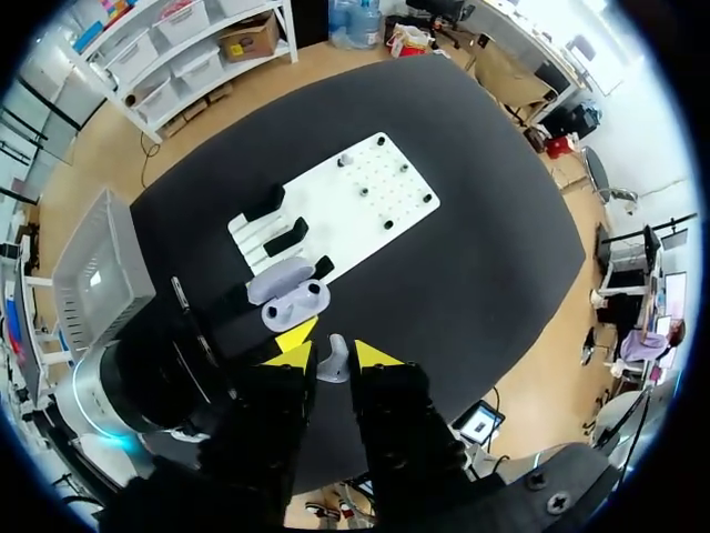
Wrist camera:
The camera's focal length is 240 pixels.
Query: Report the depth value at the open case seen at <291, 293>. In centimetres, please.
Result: It's 15.5 cm away.
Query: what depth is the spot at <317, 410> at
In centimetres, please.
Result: Looks like 30.4 cm.
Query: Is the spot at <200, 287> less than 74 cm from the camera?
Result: Yep.
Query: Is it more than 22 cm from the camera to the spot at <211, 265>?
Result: Yep.
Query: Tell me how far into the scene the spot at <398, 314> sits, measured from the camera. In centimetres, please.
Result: 32.7 cm or so.
